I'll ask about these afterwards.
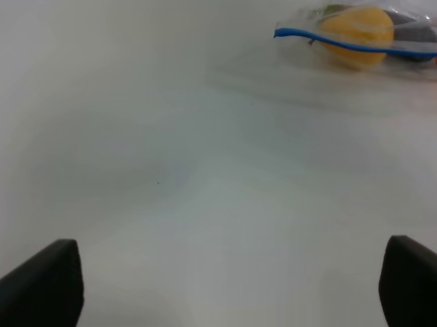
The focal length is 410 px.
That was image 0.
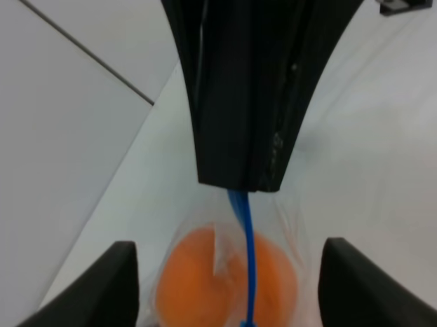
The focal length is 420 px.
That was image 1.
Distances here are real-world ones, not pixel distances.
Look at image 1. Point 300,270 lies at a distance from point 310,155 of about 10.0 centimeters.
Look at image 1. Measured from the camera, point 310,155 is 35.6 centimeters away.
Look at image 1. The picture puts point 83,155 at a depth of 52.0 centimeters.
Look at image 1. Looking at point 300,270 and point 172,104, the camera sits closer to point 300,270.
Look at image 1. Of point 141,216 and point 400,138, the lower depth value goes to point 400,138.
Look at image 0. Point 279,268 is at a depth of 35.9 centimeters.
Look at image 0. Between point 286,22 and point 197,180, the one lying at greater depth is point 286,22.
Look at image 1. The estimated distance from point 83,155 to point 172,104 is 13.0 centimeters.
